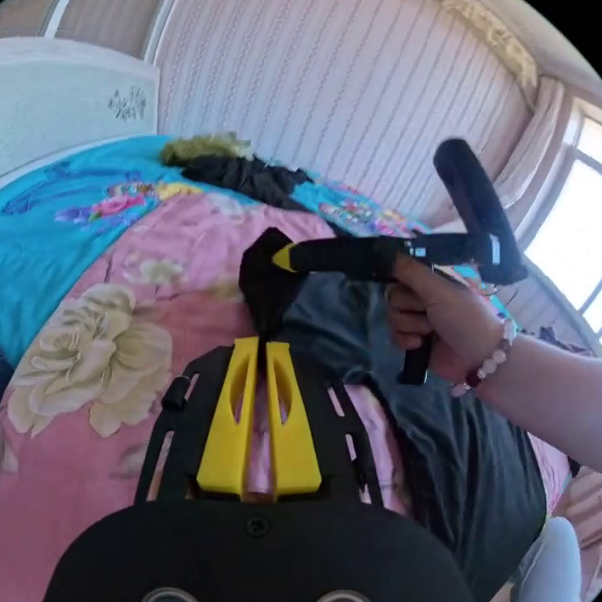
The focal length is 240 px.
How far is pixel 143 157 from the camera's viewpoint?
0.725 metres

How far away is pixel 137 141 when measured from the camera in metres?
0.877

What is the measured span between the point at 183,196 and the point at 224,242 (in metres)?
0.233

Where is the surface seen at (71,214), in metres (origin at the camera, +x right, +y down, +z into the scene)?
(-0.437, -0.196, 0.317)

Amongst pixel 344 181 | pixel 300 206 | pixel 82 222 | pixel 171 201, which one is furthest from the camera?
pixel 344 181

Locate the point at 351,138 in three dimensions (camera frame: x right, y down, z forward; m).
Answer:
(0.385, -1.141, 1.484)

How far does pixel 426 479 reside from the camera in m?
0.189

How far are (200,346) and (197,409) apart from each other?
0.163 meters

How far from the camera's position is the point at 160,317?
0.227 m

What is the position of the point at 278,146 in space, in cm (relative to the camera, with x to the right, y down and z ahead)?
(-12.1, -105.6, 145.9)

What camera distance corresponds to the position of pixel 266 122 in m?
1.347

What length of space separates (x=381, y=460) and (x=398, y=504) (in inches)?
1.97

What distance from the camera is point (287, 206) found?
2.229ft

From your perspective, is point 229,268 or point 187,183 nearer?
point 229,268

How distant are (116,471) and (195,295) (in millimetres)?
209

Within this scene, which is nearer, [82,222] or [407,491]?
[407,491]

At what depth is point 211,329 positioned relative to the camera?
244mm

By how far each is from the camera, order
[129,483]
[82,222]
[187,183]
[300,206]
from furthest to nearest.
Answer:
[300,206] > [187,183] > [82,222] > [129,483]

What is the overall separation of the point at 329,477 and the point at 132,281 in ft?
0.973

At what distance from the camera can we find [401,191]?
1.771m

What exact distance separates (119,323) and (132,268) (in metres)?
0.096

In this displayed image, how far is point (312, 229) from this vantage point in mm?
577

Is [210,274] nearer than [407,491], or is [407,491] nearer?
[407,491]
